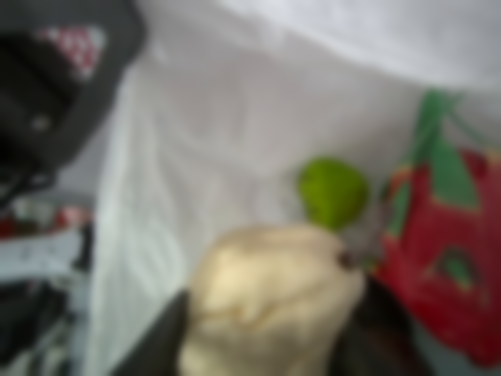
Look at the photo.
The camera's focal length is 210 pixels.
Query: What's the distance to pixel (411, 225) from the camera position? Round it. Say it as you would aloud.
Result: Fourteen centimetres
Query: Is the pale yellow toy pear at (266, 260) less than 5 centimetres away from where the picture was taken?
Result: No
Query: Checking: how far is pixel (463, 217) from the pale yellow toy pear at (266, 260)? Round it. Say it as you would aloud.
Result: Thirteen centimetres
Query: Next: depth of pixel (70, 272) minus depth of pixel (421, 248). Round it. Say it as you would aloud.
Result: Eighteen centimetres
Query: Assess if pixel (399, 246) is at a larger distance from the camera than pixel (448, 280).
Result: Yes
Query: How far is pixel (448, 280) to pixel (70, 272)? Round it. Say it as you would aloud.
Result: Forty-three centimetres
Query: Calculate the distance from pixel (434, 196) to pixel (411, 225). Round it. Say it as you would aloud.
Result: Two centimetres
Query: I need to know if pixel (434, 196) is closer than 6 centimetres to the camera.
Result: No
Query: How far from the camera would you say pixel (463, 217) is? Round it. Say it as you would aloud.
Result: Twelve centimetres
